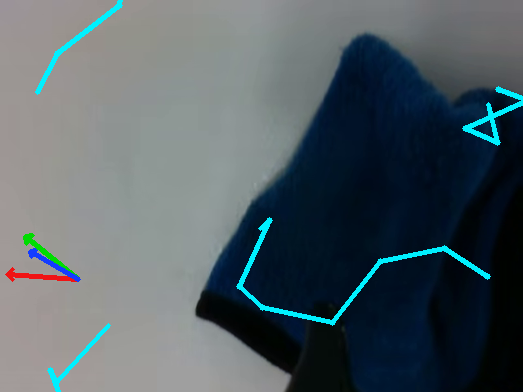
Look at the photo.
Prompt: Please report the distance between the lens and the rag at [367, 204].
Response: 154 millimeters.

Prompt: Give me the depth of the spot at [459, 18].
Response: The spot at [459, 18] sits about 166 millimeters away.

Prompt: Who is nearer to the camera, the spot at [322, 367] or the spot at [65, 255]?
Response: The spot at [322, 367], I think.

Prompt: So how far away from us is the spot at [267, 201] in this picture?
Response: Looks like 159 millimeters.

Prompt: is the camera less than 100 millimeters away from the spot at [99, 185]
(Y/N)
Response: N

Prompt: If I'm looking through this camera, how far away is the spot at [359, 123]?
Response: Its depth is about 152 millimeters.

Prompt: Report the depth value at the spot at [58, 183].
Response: 179 millimeters.

